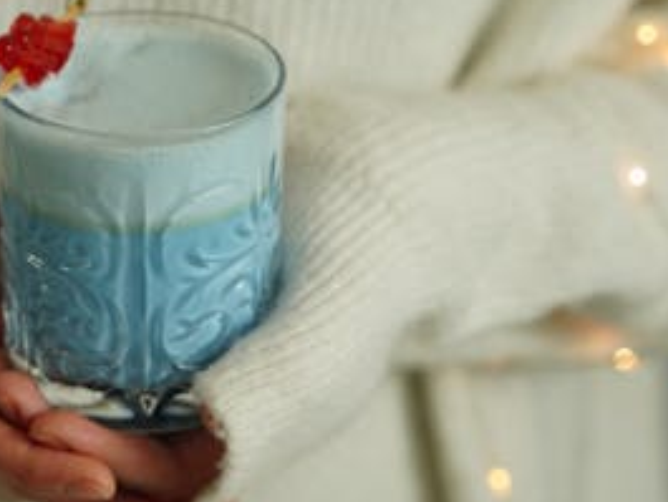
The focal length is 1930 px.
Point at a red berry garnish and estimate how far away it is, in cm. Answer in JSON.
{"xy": [34, 46], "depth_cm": 51.8}
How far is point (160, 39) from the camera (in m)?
0.56
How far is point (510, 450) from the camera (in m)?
0.74
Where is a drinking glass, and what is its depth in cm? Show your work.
Pixel: (142, 210)
Edges: (102, 417), (177, 13)
Span in pixels = sqrt((177 - 102)^2 + (417 - 13)^2) = 411 px
True span: about 11.3 cm
Depth = focal length * true span / span in pixels = 1930 * 11.3 / 411 = 53.1 cm
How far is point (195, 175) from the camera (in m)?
0.51
